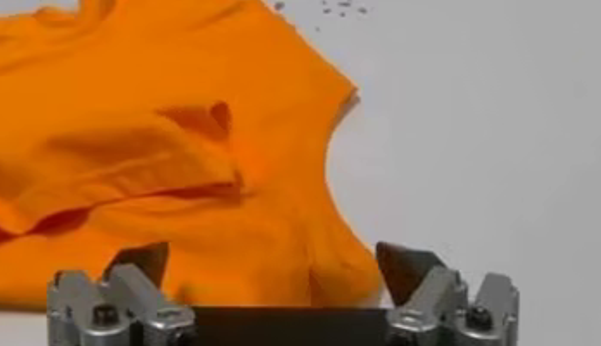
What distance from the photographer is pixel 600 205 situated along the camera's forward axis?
0.283 metres

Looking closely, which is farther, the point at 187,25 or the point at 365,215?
the point at 187,25

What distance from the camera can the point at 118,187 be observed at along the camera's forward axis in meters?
0.281

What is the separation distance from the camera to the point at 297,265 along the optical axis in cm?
24.3

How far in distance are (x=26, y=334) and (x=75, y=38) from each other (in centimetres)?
27.3

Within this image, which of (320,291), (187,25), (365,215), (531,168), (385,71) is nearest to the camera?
(320,291)

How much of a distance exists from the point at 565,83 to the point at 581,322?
186 millimetres

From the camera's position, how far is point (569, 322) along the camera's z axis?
23.3 cm

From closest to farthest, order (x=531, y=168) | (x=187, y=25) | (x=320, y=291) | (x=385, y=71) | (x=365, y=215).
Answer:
(x=320, y=291) → (x=365, y=215) → (x=531, y=168) → (x=385, y=71) → (x=187, y=25)

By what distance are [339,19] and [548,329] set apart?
0.289m

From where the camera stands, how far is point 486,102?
35.2 cm

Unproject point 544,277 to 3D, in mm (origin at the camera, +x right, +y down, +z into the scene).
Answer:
(101, 43, 250)

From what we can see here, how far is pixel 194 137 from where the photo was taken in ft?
1.031

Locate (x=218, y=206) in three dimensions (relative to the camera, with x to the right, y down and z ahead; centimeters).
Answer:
(-4.1, 1.6, 27.8)

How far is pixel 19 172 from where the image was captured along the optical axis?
280 millimetres

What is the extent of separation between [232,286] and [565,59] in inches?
11.16

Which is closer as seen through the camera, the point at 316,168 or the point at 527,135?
the point at 316,168

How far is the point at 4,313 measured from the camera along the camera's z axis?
0.758 feet

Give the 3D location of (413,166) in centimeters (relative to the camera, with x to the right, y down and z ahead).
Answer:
(5.9, -0.4, 30.6)

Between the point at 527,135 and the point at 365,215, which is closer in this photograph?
the point at 365,215

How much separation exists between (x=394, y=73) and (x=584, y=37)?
0.147 meters

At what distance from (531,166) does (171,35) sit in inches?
10.74

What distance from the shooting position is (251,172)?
298 mm
